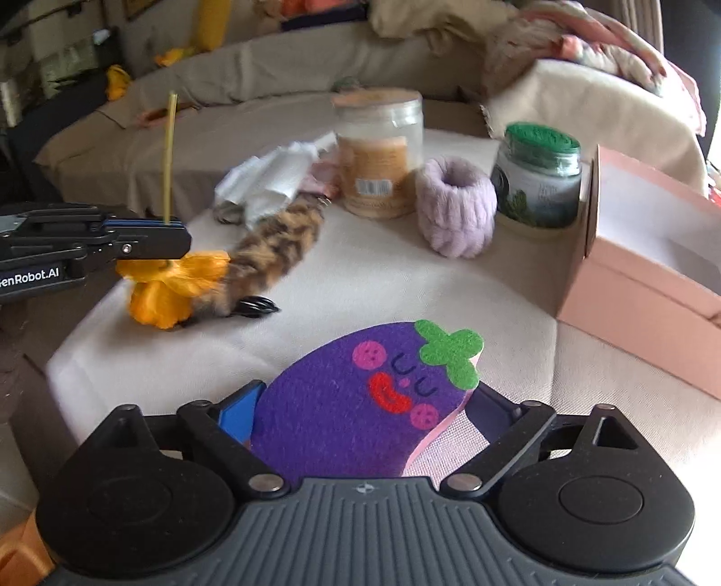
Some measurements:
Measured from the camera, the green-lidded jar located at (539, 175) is 213 millimetres away.
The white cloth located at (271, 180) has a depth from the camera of 269 millimetres.
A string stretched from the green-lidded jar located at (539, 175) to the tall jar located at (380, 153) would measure 122 millimetres.
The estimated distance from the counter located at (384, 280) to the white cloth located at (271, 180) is 136 millimetres.
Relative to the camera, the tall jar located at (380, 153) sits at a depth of 239 millimetres.
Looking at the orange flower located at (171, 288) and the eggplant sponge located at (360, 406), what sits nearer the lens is the eggplant sponge.
